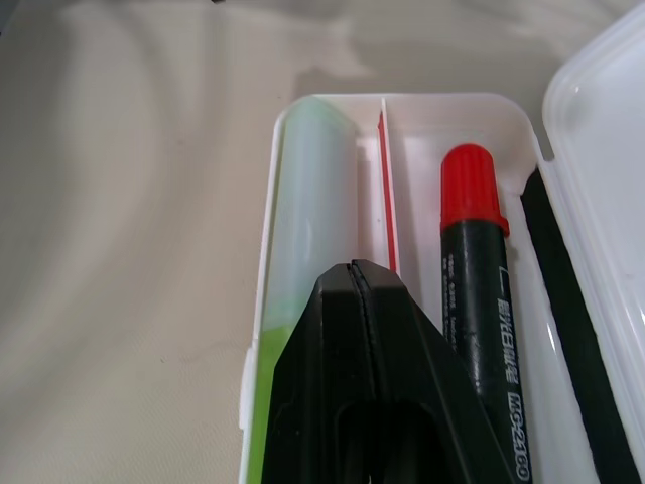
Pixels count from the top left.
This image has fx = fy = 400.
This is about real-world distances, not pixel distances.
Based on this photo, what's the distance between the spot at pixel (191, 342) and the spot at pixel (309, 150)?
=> Approx. 6.5 cm
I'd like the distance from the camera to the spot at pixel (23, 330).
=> Approx. 11.8 cm
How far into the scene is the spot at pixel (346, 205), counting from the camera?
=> Approx. 11.6 cm
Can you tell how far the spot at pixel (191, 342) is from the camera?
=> Approx. 11.1 cm
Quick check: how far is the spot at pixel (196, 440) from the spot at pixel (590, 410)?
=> Approx. 9.8 cm
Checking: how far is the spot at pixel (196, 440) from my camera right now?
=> Approx. 9.8 cm
